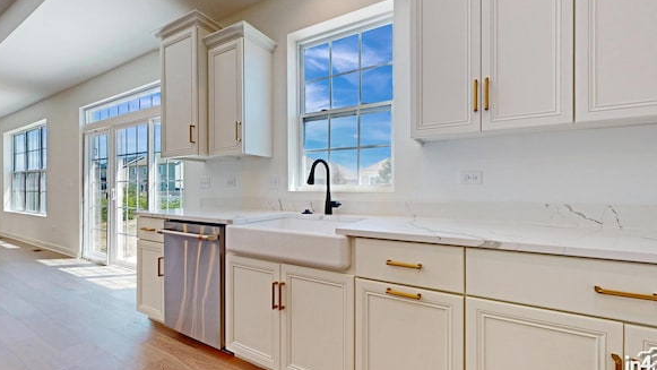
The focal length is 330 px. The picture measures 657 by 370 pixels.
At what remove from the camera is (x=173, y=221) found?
7.72ft

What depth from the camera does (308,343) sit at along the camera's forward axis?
1.68m

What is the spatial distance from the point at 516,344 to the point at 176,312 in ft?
7.01

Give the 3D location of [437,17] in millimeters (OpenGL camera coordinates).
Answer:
(551, 846, -1652)

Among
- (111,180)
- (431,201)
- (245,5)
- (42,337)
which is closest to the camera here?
(431,201)

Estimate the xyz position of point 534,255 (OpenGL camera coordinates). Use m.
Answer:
(0.73, -0.25, -1.14)

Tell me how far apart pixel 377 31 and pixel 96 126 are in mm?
4434

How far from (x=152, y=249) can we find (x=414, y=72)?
230cm

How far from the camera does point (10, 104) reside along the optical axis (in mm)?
6236

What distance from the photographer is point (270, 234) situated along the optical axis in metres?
1.78

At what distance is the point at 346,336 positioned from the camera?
1560mm

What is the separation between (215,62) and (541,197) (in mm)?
2496

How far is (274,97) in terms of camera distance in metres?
2.78

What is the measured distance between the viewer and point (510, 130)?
1.57 metres

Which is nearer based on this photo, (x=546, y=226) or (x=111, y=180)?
(x=546, y=226)

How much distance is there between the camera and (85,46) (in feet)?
12.3

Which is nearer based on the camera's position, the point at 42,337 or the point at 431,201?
the point at 431,201

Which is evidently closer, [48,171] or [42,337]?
[42,337]

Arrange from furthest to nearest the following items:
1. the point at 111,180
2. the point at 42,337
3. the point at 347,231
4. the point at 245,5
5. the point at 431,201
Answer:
the point at 111,180 > the point at 245,5 > the point at 42,337 > the point at 431,201 > the point at 347,231

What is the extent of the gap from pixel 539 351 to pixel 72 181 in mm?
6332

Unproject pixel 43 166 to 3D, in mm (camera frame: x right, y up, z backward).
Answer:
(-5377, 339, -6237)

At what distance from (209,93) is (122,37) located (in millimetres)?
1681

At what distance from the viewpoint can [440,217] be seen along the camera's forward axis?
1.98m
